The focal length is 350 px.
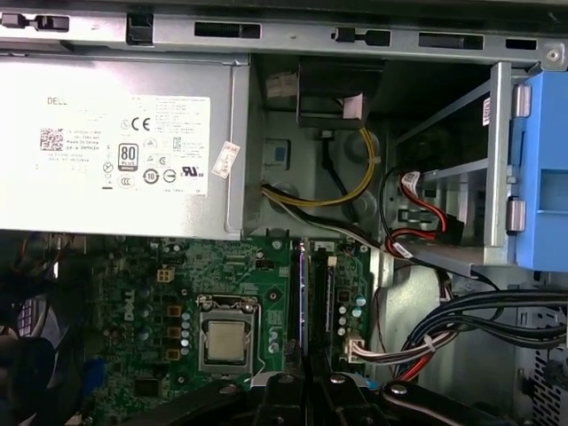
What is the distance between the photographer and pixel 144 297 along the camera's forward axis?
289mm

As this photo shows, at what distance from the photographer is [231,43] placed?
14.3cm

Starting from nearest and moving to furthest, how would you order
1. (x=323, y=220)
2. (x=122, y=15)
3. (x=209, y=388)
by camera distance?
1. (x=209, y=388)
2. (x=122, y=15)
3. (x=323, y=220)

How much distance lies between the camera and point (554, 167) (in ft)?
0.462

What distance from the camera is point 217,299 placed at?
0.294m

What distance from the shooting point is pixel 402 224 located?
300mm

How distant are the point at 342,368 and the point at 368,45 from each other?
242mm

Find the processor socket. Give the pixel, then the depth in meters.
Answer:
[229, 342], 0.291 meters

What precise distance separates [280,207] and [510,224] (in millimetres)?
185

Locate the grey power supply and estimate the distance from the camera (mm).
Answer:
(121, 143), 153 mm

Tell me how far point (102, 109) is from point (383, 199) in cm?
22.5

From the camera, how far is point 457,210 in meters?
0.303

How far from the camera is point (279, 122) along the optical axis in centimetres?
30.5

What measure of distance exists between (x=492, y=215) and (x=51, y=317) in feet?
0.837

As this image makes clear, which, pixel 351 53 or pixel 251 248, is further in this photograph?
pixel 251 248

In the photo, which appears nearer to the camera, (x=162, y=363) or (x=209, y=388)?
(x=209, y=388)

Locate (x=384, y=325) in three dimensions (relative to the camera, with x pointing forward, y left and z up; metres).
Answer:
(0.309, -0.090, -0.095)

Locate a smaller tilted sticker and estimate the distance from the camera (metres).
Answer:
[225, 159], 0.153 metres

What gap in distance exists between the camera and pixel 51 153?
6.03 inches

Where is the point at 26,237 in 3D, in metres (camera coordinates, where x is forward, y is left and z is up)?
(0.213, 0.158, -0.012)

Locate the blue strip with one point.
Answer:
(303, 294)
